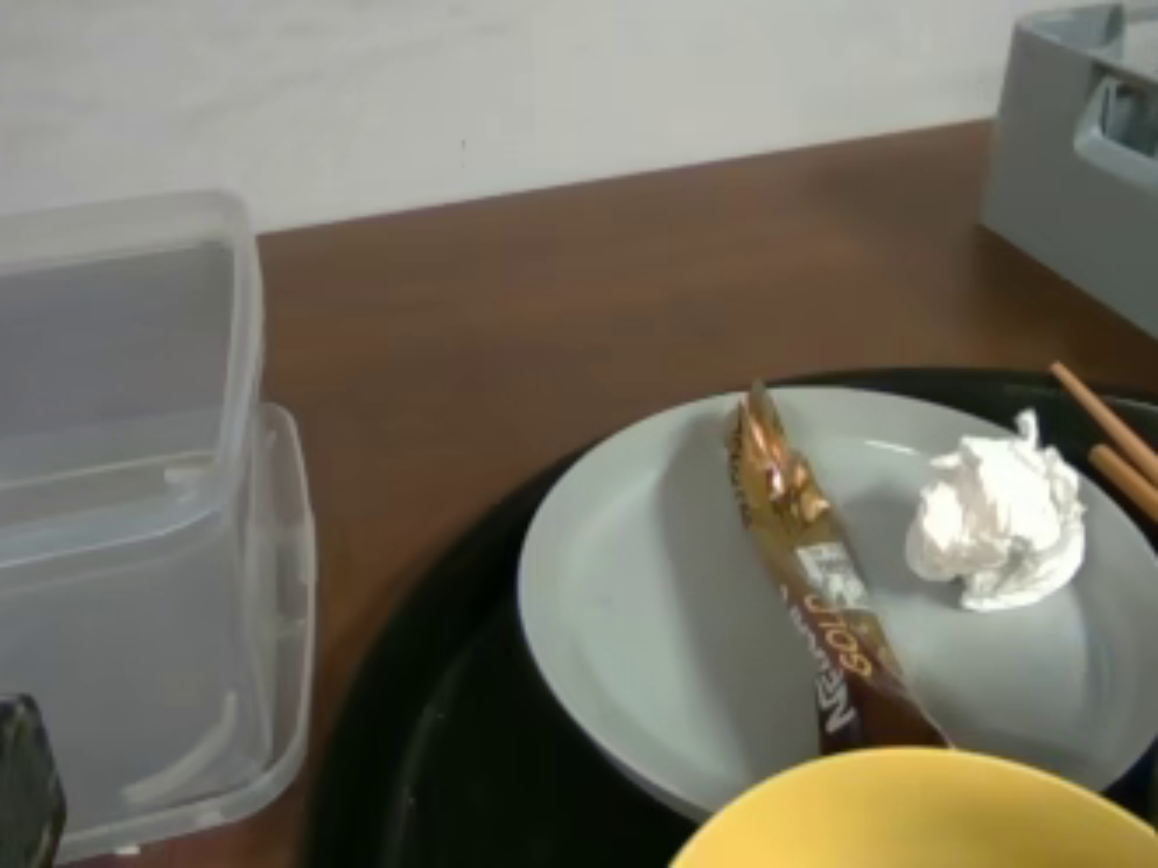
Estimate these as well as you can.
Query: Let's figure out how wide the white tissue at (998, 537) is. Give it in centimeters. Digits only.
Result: 5.6
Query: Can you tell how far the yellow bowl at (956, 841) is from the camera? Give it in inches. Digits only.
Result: 9.5
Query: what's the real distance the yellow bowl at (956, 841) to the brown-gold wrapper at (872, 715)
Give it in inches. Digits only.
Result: 1.5
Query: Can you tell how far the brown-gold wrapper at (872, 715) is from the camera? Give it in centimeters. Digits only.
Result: 27.5
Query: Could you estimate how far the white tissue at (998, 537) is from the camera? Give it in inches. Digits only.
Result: 12.9
